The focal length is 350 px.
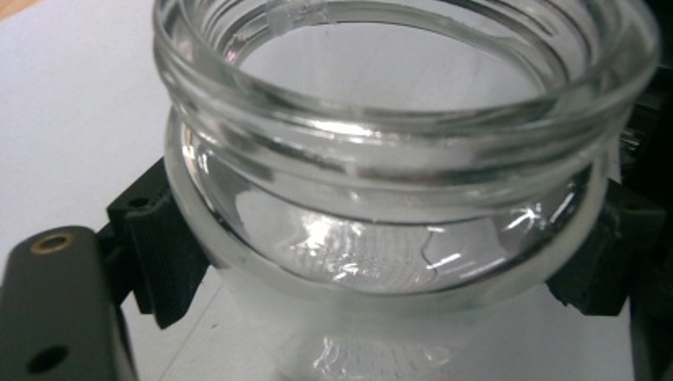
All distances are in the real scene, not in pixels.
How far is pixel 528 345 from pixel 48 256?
0.637 ft

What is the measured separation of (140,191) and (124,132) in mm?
193

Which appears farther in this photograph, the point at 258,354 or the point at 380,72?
the point at 380,72

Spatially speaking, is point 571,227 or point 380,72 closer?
point 571,227

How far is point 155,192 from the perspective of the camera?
0.080 metres

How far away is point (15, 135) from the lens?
237mm

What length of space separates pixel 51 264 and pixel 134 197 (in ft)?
0.066

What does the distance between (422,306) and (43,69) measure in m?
0.345

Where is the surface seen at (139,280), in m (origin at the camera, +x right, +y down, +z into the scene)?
(-0.044, 0.020, 0.079)

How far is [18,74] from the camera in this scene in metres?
0.274

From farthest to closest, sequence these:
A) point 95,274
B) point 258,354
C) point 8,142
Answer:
point 8,142, point 258,354, point 95,274

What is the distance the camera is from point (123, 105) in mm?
257

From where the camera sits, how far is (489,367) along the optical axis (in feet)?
0.543

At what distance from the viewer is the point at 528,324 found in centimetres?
17.8

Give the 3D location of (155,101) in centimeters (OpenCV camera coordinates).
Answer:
(-13.2, -6.5, 26.0)

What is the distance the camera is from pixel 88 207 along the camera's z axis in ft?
0.676

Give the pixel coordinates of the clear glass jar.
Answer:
[387,160]

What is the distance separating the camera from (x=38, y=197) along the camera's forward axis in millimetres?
209
